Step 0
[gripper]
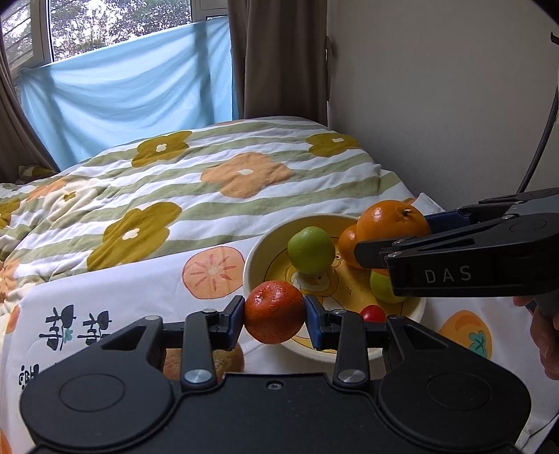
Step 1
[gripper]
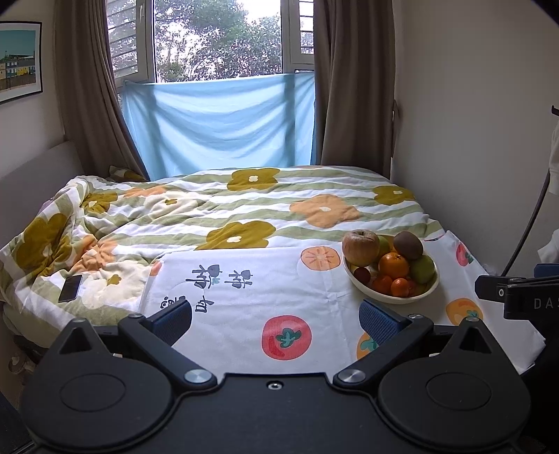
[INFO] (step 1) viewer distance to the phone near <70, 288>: 684mm
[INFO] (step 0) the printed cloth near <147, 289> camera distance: 291mm
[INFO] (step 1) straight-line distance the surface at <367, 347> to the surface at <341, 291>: 121mm
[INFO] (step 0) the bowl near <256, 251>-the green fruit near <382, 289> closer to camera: the green fruit
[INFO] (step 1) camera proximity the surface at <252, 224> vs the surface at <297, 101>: the surface at <252, 224>
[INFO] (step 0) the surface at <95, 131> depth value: 1135mm
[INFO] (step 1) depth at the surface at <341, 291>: 448mm
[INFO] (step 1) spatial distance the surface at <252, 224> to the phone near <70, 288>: 721mm
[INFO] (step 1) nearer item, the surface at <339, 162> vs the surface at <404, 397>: the surface at <404, 397>
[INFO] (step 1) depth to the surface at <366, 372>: 63mm
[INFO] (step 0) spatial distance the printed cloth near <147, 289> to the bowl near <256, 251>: 145mm
